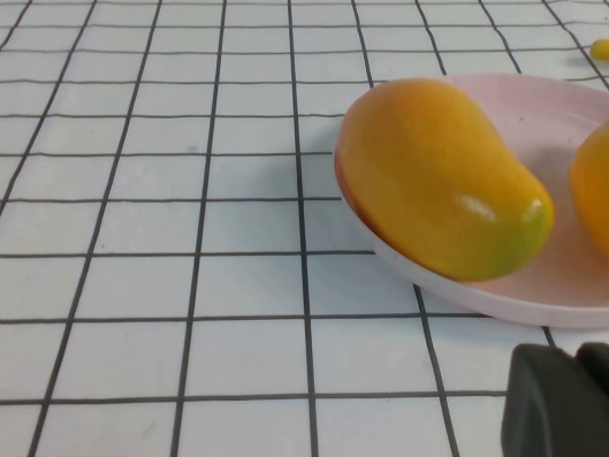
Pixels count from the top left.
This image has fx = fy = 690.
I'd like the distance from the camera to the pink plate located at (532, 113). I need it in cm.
40.1 cm
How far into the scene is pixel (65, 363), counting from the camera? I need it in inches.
10.5 in
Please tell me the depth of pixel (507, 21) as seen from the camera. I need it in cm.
51.1 cm
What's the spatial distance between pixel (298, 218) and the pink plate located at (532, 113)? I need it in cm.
15.9 cm
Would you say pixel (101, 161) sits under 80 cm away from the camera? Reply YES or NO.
YES
